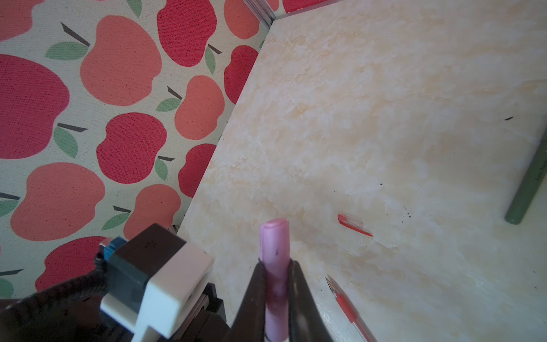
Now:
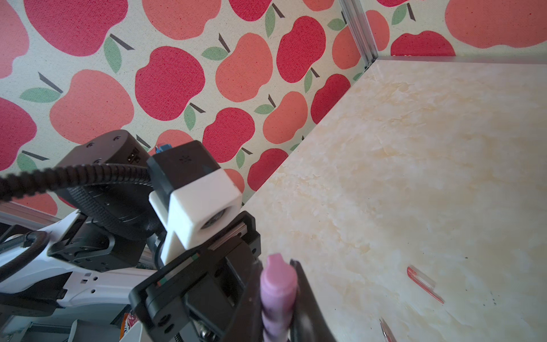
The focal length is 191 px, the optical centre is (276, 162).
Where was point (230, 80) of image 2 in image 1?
[106, 81]
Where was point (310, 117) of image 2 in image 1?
[227, 99]
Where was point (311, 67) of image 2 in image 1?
[208, 43]
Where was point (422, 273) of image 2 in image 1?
[351, 215]
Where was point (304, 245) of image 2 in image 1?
[248, 234]
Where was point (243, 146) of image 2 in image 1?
[159, 154]
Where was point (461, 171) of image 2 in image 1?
[361, 104]
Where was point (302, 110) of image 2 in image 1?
[215, 94]
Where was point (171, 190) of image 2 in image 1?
moved
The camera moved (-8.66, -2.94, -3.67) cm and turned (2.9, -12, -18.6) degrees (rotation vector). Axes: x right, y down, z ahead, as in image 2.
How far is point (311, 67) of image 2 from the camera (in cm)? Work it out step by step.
Match in image 1: (208, 43)
Lens distortion: small, but non-square pixels can throw off triangulation
Depth by eye ≈ 63.4 cm
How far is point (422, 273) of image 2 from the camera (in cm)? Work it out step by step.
Match in image 1: (351, 215)
Lens distortion: small, but non-square pixels can throw off triangulation
Depth by eye ≈ 29.1 cm
